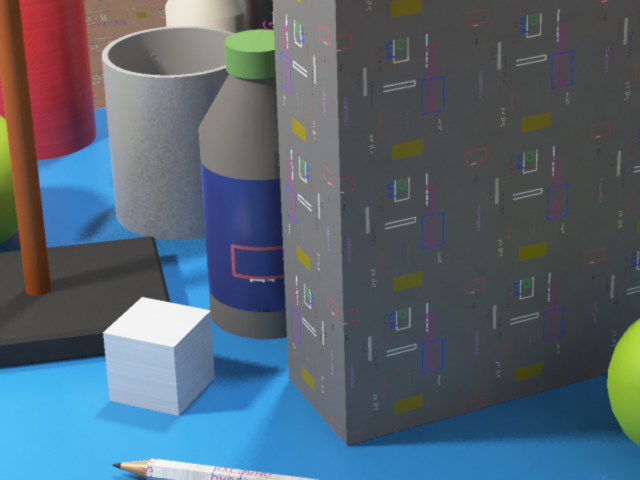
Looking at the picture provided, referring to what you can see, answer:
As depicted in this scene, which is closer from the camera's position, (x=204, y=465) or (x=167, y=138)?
(x=204, y=465)

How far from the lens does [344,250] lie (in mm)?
709

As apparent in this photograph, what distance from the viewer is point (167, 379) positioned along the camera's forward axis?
77.0 cm

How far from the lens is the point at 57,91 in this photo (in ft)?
3.355

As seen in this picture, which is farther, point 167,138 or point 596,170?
point 167,138

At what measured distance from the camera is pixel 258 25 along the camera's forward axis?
96.9 centimetres

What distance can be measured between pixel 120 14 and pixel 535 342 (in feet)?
10.363

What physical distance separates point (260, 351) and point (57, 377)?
0.096 meters

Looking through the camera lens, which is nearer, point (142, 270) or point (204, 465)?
point (204, 465)

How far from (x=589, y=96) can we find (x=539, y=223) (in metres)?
0.058

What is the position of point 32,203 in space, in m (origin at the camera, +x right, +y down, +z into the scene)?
(-0.137, -0.017, 0.829)

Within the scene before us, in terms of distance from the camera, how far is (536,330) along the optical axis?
30.27 inches

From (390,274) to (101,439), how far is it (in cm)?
14.9

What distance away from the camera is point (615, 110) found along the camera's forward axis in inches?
29.07

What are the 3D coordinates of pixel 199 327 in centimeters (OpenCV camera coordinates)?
(-5.4, 3.9, 78.2)

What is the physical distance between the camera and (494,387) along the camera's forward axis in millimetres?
772

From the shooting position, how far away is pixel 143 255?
886mm
